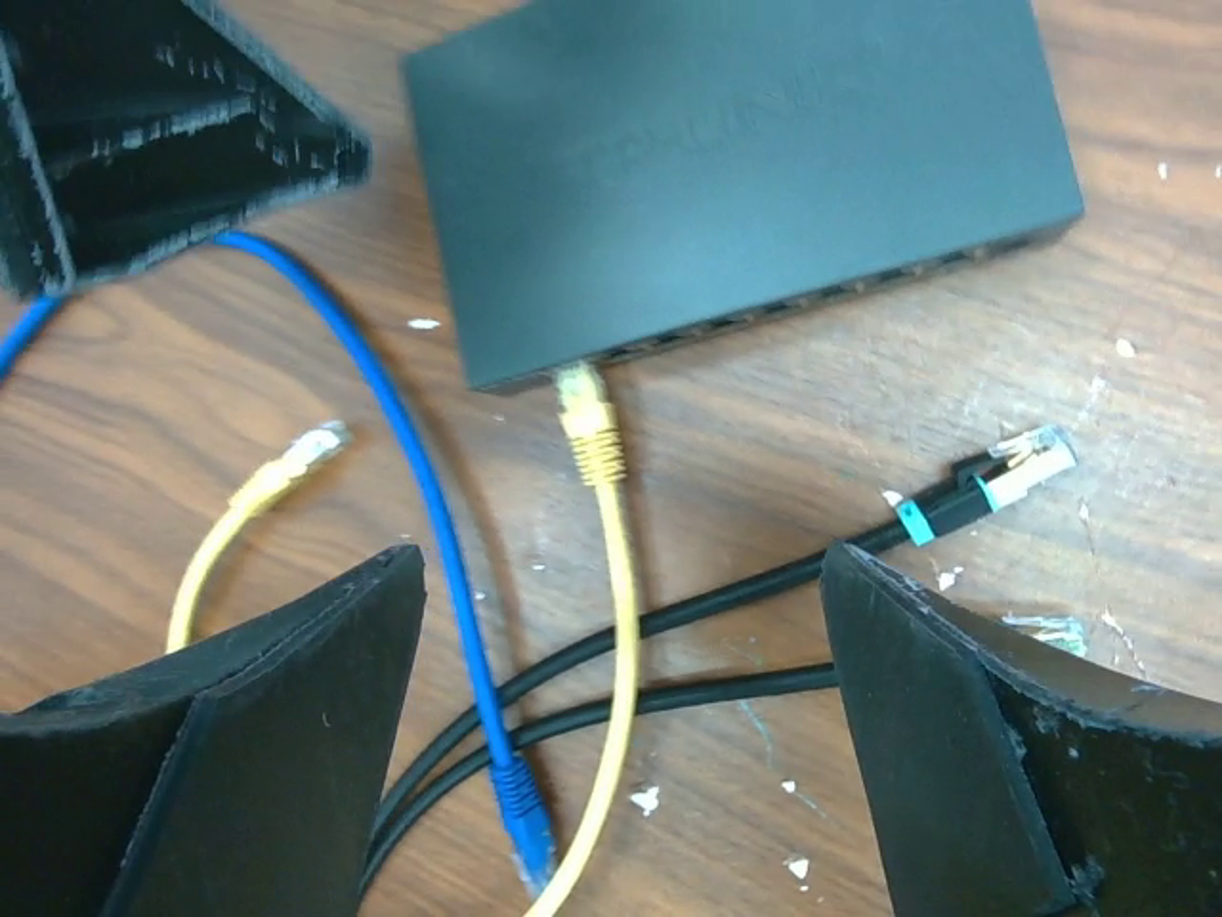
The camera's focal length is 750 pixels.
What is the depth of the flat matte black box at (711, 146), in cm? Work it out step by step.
Real size ≈ 15.7 cm
Opposite edges: (433, 219), (1045, 61)
Apparent size = √((1045 − 433)² + (219 − 61)²) = 632 px
Depth = focal length × real size / apparent size = 750 × 15.7 / 632 = 18.6 cm
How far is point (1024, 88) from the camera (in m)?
0.170
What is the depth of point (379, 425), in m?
0.245
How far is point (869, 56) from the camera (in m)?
0.179
